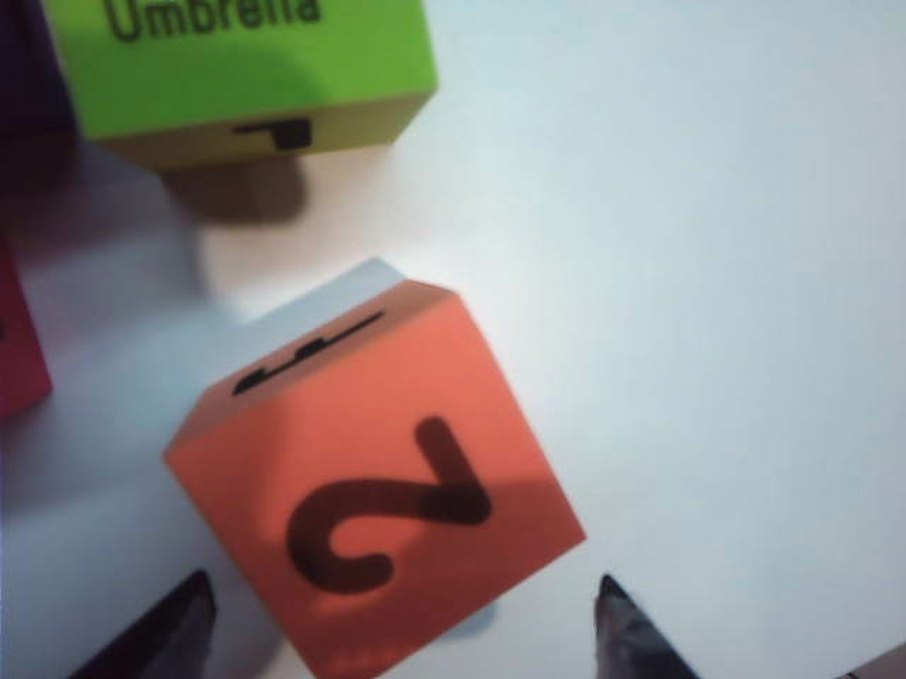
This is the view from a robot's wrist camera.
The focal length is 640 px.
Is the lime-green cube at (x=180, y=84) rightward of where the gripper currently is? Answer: Nope.
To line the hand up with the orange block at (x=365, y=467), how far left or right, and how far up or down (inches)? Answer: It needs 0.2 inches to the left and 0.5 inches up.
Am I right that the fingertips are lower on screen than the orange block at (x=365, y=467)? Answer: Yep.
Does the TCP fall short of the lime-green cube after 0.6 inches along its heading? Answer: Yep.
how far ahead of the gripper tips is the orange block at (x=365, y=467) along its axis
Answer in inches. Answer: The orange block at (x=365, y=467) is 0.5 inches ahead.
